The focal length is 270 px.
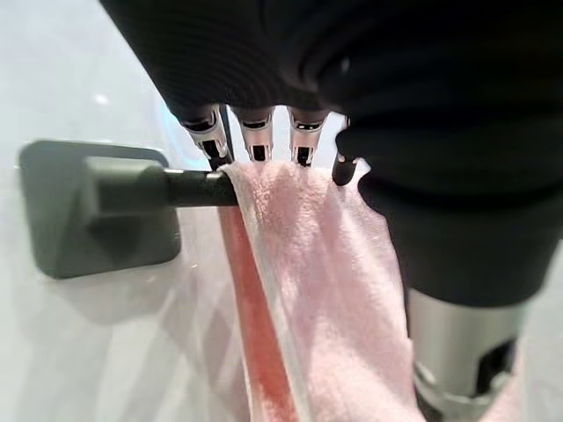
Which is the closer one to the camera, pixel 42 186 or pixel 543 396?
pixel 42 186

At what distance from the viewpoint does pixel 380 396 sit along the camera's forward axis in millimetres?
170

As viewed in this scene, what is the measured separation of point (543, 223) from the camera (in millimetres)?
50

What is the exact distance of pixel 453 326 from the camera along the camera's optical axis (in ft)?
0.209

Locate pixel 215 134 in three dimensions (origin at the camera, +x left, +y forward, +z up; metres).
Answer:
(0.036, 0.137, 0.046)

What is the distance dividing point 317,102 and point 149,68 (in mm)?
48

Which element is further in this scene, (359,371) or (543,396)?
(543,396)

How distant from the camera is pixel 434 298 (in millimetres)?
64

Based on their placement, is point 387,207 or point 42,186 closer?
point 387,207

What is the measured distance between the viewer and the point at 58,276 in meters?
0.128

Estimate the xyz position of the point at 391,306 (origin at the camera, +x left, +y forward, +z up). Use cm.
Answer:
(-7.3, 19.3, -5.5)

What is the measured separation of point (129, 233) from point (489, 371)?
156 mm

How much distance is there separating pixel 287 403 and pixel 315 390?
0.017 metres

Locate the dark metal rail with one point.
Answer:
(198, 186)

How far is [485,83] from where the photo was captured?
0.134 ft

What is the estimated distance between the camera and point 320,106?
8.9cm

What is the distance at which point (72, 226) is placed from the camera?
13.2 cm

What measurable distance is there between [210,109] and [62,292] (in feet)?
0.359
